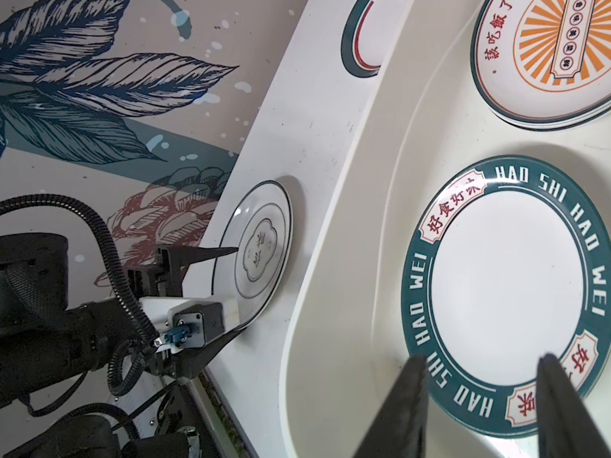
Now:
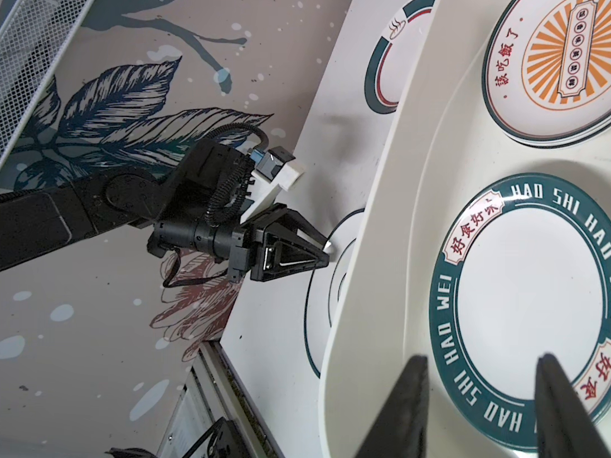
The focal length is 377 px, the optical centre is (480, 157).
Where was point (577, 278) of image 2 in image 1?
[557, 268]
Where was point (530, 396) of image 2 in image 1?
[503, 383]
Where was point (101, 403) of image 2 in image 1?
hidden
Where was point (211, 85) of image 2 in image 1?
[168, 28]
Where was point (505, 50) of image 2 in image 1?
[497, 21]
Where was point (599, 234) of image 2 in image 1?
[584, 224]
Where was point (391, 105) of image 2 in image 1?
[371, 69]
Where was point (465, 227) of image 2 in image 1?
[443, 206]
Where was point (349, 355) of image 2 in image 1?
[313, 332]
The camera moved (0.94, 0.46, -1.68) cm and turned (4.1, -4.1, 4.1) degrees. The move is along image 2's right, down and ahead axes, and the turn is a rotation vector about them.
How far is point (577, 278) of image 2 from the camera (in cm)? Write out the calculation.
Match in image 1: (557, 268)
Lens distortion: small, but non-square pixels can throw off triangulation
Estimated depth ≈ 27.3 cm
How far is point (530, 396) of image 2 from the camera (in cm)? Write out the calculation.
Match in image 1: (503, 383)
Lens distortion: small, but non-square pixels can throw off triangulation
Estimated depth ≈ 26.7 cm
